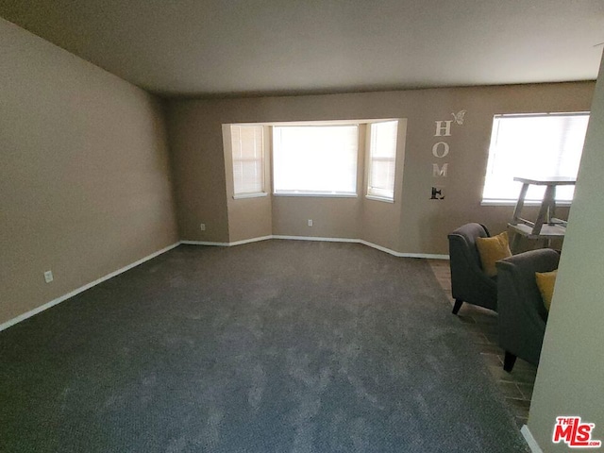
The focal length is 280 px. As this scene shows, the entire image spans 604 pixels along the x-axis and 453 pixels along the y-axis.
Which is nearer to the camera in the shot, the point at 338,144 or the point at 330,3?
the point at 330,3

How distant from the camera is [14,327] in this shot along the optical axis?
248 cm

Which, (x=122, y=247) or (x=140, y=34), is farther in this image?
(x=122, y=247)

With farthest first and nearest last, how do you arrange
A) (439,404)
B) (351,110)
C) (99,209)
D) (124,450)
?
1. (351,110)
2. (99,209)
3. (439,404)
4. (124,450)

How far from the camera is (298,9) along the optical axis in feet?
6.32

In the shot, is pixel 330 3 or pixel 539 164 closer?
pixel 330 3

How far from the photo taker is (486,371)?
6.51 ft

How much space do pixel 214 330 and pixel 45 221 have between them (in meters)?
2.04

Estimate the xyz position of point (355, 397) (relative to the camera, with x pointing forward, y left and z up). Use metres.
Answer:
(1.76, -0.34, -1.08)

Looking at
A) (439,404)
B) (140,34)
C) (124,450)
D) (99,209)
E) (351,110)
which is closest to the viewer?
(124,450)

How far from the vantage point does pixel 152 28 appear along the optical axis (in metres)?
2.21

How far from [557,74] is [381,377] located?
392 centimetres

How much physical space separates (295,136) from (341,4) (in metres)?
3.11

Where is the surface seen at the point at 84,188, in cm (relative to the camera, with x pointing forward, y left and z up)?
(316, 247, 43)

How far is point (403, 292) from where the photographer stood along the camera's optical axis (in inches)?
126

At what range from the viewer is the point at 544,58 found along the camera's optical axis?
8.96 ft

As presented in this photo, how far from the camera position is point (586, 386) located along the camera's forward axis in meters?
1.14

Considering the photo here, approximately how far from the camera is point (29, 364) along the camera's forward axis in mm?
2035

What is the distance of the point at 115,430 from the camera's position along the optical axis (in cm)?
154

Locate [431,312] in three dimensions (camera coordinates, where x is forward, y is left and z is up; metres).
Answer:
(2.75, -1.28, -0.85)

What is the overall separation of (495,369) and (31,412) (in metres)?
3.02

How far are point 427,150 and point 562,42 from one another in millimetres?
1742

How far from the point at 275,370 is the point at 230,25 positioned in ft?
8.53
